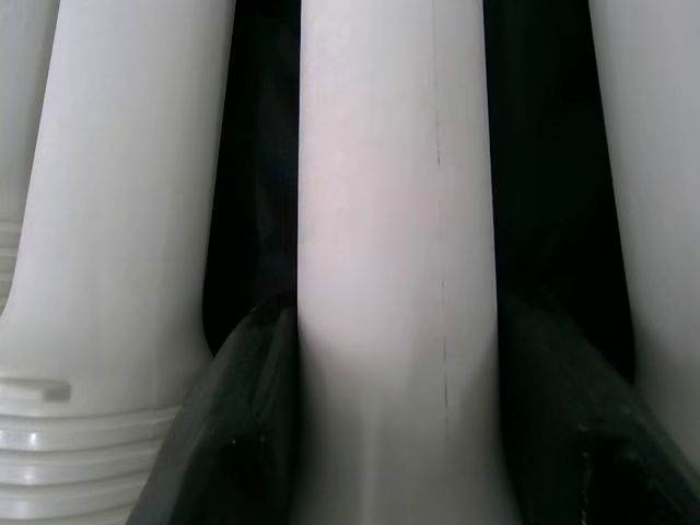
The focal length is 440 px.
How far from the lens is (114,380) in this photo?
7.4 centimetres

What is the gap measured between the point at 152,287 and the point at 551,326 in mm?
68

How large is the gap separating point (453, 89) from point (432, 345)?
0.142 feet

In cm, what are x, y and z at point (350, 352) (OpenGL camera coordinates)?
(0.0, -1.6, -6.9)

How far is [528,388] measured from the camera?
6.7 centimetres

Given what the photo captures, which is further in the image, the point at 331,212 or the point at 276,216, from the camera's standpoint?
the point at 276,216

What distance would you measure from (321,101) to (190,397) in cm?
5.4

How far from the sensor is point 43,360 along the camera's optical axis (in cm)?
7.2

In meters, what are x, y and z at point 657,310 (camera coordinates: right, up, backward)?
(0.054, -0.010, -0.077)

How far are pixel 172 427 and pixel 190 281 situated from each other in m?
0.030

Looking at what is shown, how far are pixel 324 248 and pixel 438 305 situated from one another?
2.1cm

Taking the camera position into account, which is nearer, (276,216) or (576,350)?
(576,350)

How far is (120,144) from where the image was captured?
0.080 metres

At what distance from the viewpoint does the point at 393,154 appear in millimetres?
72

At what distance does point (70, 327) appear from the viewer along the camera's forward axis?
0.074 meters

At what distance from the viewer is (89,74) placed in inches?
3.24

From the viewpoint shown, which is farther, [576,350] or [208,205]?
[208,205]

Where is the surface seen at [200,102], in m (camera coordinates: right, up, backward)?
(-0.029, 0.030, -0.089)

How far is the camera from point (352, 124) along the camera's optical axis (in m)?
0.074

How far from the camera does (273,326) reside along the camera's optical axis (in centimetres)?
7.4

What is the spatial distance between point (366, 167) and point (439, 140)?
1.3 cm
